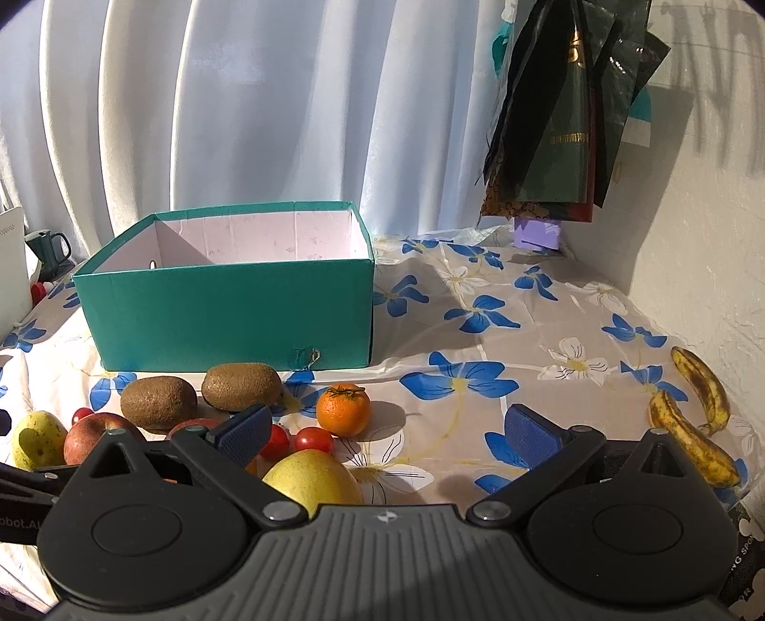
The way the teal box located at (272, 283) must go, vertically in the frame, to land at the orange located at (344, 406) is down.
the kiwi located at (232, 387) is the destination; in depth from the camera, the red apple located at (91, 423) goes farther
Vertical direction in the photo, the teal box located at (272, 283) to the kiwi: down.
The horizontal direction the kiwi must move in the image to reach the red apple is left.
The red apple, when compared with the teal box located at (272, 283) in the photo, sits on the left.
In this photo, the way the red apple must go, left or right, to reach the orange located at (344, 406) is right.
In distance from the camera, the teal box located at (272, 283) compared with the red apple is farther.
